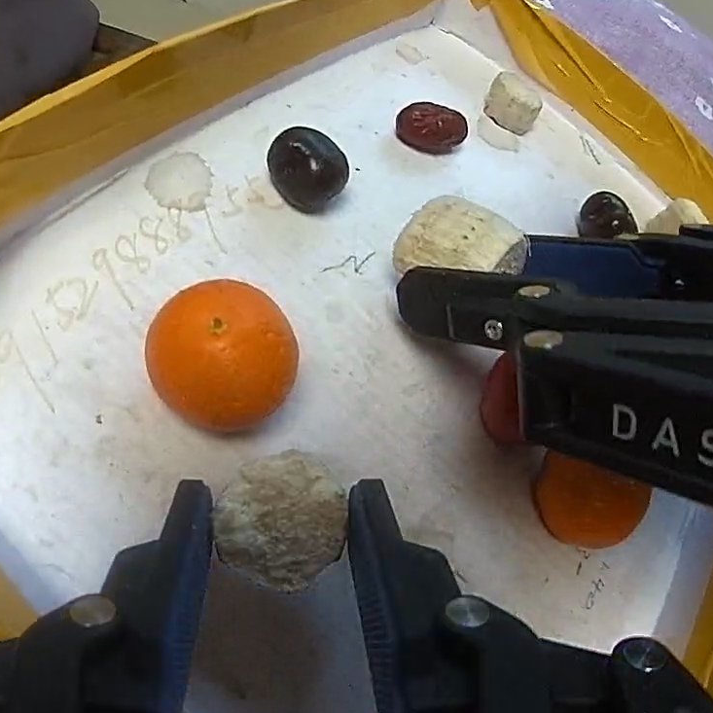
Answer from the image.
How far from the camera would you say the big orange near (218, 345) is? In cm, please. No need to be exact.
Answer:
12
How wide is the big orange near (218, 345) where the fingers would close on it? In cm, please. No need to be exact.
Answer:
3
